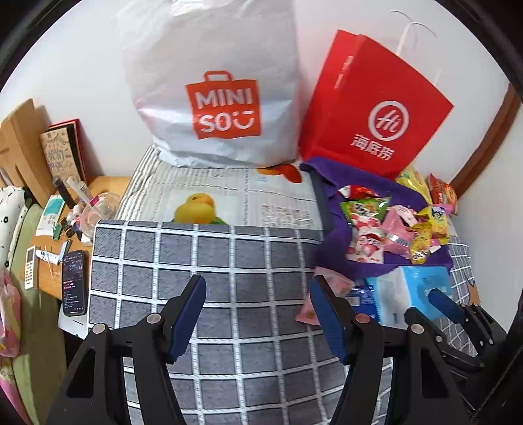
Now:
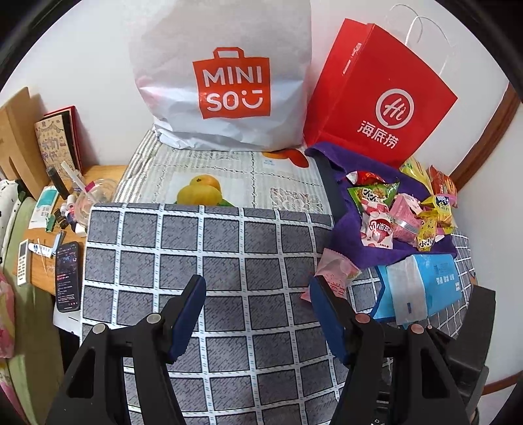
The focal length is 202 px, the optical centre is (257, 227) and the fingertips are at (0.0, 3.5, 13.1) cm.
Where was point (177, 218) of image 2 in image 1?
[173, 236]
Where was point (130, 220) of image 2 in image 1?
[131, 237]
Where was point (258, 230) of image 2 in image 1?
[248, 247]
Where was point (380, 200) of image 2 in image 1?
[371, 214]
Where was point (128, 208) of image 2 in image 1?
[129, 226]
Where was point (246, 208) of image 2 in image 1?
[237, 226]
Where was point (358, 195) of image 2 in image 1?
[350, 210]
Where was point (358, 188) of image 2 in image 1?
[350, 203]
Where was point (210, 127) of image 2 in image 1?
[205, 146]
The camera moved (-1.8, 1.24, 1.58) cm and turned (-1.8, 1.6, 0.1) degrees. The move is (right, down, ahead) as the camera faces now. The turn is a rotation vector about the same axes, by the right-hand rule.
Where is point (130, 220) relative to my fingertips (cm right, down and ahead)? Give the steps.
In image 1: (131, 237)
Lens distortion: too large to triangulate
Depth by eye ≈ 17.2 cm
Right of the camera ≈ -12.7 cm
Down from the camera ≈ -0.7 cm
From the fingertips = (right, down, depth) - fingertips = (-12.7, -0.7, 17.2) - (0.0, 3.5, 13.1) = (-12.7, -4.2, 4.1) cm
Between the fingers? no
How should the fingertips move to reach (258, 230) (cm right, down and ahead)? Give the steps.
In image 1: (248, 247)
Lens distortion: small
Corrected for the turn = (248, 247) rotated by (1.8, -1.6, -0.1) degrees = (242, 241)
Disparity in x = 242 - 258 = -16 px
Pixels from centre = 242 - 257 = -15 px
Depth = (focal length * move right - pixels from centre * move ahead) / disparity = (202 * (-1.8) - (-15) * 1.58) / (-16) = (-363.6 - (-23.7)) / (-16) = -339.9 / (-16) = 21.2 cm
Right of the camera = (x - centre x) * depth / focal length = (258 - 257) * 21.2 / 202 = 0.1 cm
Down from the camera = (y - centre y) * depth / focal length = (230 - 227) * 21.2 / 202 = 0.3 cm
From the fingertips = (right, down, depth) - fingertips = (0.1, 0.3, 21.2) - (0.0, 3.5, 13.1) = (0.1, -3.2, 8.1) cm
Between the fingers? no
